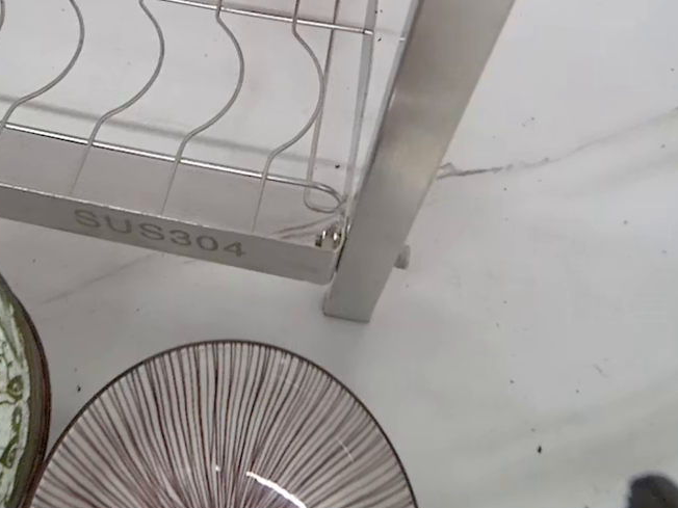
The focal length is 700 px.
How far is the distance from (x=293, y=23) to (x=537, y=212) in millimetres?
153

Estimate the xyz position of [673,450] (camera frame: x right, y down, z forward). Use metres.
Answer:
(0.132, 0.070, 0.312)

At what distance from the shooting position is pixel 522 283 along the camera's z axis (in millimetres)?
330

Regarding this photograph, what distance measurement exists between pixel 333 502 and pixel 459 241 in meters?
0.13

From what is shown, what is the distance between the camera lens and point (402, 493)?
0.741ft

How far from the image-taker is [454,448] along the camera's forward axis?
30.1 centimetres

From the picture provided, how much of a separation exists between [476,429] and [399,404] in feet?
0.10

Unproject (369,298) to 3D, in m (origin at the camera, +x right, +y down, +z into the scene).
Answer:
(0.010, 0.014, 0.289)

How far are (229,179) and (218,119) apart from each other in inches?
1.20

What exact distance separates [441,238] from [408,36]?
182mm

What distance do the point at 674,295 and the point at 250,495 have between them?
20.8cm

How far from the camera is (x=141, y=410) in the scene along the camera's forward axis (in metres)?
0.23

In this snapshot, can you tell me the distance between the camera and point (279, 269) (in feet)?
0.88

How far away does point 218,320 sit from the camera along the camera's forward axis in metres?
0.31

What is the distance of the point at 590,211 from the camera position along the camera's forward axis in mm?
349

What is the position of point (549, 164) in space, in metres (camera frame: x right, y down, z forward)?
(0.102, -0.044, 0.355)

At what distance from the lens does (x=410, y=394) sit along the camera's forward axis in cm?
30.6

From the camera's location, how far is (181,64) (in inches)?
13.49
